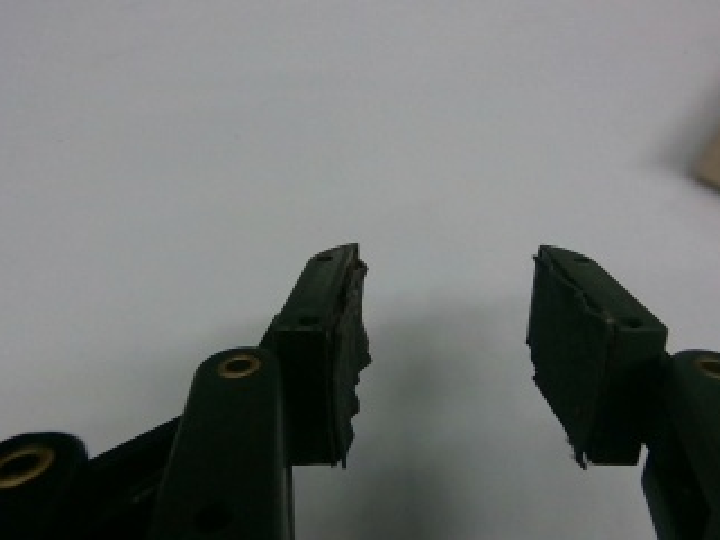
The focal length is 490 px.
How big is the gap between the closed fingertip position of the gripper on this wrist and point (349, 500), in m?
0.060

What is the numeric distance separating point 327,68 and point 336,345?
0.190 m

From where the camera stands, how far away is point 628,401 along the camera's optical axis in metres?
0.073

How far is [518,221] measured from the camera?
17.7cm

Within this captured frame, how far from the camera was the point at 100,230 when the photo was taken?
0.186 m

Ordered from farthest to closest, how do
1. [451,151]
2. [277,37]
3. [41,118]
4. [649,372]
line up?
[277,37]
[41,118]
[451,151]
[649,372]

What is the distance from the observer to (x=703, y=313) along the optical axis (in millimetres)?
150

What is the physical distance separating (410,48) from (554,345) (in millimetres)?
197

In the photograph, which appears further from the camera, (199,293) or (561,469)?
(199,293)

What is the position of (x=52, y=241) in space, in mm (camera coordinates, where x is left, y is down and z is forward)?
(109, -10, 184)

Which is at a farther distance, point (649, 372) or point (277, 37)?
point (277, 37)

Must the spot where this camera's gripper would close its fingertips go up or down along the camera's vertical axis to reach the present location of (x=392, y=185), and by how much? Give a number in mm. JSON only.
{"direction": "up", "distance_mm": 40}

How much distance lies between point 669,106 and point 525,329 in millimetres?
139

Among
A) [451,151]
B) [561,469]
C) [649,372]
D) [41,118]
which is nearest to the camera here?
[649,372]

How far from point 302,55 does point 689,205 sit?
0.186 metres

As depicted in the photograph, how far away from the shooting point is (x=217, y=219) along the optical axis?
0.185 m

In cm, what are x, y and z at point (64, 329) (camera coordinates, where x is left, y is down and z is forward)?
(9.3, 1.9, 16.3)

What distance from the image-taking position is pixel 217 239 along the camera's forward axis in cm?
18.0

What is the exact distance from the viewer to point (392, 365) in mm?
148

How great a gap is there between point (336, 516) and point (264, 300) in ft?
0.231

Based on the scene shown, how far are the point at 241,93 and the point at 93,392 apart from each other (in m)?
0.141

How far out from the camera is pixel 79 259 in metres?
0.179

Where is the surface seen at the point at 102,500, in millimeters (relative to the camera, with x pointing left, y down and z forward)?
(32, 29, 63)

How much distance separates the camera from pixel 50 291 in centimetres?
17.2

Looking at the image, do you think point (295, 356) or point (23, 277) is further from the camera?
point (23, 277)

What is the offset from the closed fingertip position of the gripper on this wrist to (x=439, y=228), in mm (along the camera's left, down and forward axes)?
(-10, -23, 65)

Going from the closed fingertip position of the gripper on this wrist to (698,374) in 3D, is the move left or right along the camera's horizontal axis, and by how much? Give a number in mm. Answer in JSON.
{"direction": "right", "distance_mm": 27}
